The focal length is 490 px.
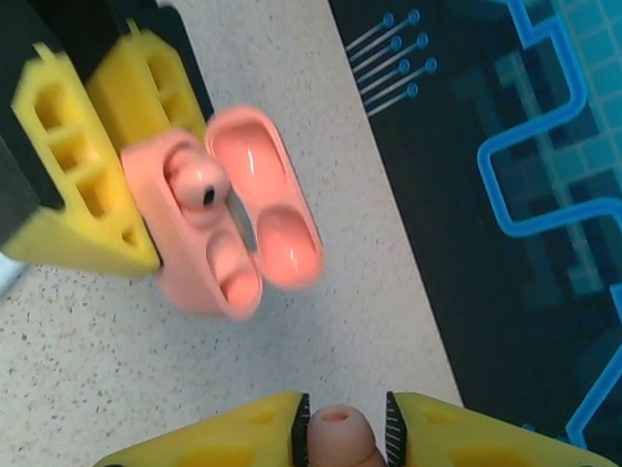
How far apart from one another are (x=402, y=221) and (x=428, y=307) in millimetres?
134

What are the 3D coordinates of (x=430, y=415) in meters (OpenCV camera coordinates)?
(0.019, 0.029, 0.076)

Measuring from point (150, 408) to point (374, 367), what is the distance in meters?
0.287

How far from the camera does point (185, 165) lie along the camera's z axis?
5.23 inches

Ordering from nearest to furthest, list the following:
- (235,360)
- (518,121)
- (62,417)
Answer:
(62,417), (235,360), (518,121)

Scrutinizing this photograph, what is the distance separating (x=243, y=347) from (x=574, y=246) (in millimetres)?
408

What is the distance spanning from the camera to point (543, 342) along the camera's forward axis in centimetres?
61.5

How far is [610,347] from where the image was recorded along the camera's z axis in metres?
0.561

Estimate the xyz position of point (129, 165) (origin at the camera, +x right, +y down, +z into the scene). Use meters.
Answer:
(-0.049, -0.018, 0.134)

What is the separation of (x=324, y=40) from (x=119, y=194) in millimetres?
655

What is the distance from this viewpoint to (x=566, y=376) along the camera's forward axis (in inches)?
23.66

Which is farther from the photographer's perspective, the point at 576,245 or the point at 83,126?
the point at 576,245

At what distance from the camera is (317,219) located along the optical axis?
1.999 feet

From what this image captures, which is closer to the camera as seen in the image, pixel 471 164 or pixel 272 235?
pixel 272 235

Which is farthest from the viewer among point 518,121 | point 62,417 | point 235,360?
point 518,121

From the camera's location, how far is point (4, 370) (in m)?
0.354

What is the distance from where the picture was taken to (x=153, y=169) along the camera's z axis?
0.425 feet

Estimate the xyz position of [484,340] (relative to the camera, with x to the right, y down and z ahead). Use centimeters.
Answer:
(24.4, 15.1, 67.0)

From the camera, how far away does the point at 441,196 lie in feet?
2.238

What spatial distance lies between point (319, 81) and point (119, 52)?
574 mm

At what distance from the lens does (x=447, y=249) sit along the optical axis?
68.8cm

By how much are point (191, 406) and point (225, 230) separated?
1.107ft

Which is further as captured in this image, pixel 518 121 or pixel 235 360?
pixel 518 121
